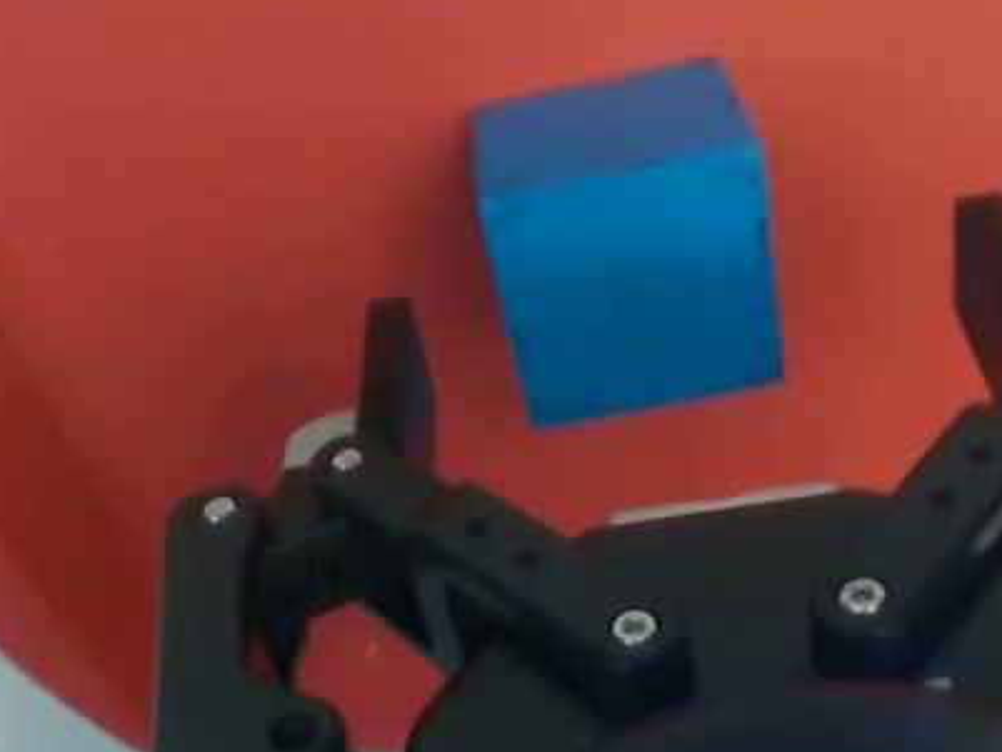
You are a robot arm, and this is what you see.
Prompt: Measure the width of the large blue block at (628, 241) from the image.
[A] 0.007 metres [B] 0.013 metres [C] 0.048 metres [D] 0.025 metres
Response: C

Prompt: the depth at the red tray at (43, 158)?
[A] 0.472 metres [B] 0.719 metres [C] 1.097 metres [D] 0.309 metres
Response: D

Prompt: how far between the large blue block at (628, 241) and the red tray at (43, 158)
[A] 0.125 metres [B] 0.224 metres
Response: A

